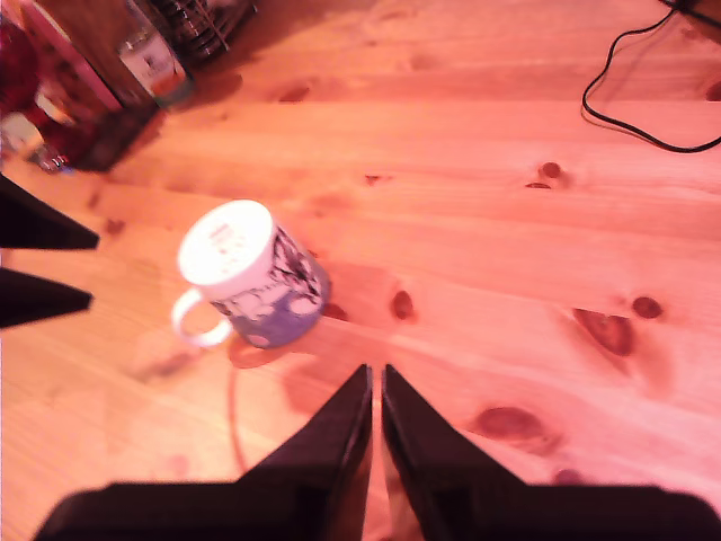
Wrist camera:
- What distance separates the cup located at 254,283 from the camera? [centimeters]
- Approximately 33.6 cm.
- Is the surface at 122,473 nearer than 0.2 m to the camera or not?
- No.
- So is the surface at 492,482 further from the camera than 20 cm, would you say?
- No.
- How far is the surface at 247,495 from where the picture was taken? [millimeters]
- Approximately 56 mm.
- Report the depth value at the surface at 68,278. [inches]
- Approximately 21.0 in.
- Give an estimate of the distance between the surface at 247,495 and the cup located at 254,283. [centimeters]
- Approximately 28.7 cm.
